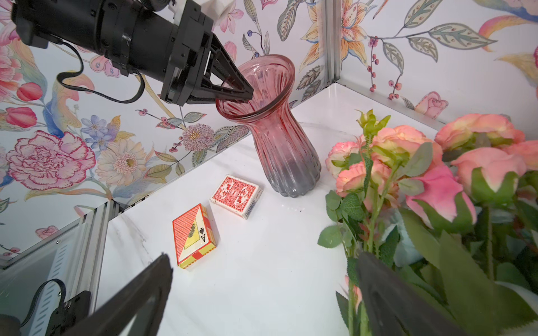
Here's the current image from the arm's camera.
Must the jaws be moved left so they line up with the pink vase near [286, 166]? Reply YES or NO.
NO

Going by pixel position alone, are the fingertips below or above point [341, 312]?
above

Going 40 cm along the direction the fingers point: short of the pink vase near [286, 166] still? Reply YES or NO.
NO

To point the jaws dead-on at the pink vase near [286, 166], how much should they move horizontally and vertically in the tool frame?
right by 3.4 cm; down by 4.3 cm

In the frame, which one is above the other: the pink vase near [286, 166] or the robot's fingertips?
the pink vase near [286, 166]

